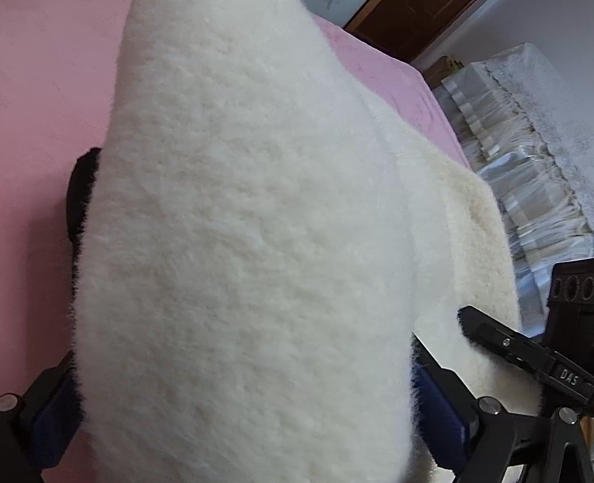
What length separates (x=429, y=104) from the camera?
1275mm

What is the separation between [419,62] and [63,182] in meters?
3.061

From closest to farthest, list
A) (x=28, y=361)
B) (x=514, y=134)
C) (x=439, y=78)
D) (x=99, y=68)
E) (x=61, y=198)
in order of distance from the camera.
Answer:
(x=28, y=361) < (x=61, y=198) < (x=99, y=68) < (x=514, y=134) < (x=439, y=78)

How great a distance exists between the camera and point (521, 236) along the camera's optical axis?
1.317 metres

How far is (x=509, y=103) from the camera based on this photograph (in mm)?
1487

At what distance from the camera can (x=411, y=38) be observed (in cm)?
229.7

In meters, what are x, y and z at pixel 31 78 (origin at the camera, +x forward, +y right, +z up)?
(0.310, -0.364, 0.236)

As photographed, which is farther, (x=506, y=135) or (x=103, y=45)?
(x=506, y=135)

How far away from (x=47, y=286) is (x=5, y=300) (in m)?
0.051

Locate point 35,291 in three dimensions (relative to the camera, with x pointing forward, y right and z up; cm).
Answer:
(24.8, -25.4, -5.1)

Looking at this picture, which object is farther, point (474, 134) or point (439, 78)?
point (439, 78)

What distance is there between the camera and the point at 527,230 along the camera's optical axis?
1299 millimetres

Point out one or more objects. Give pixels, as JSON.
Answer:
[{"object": "lace-covered cabinet", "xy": [538, 135]}]

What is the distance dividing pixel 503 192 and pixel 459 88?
0.758m

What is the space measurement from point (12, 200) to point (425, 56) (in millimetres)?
3120

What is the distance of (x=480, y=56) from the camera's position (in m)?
2.306

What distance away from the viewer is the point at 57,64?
1.131 feet

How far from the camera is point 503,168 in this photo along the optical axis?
142.5cm
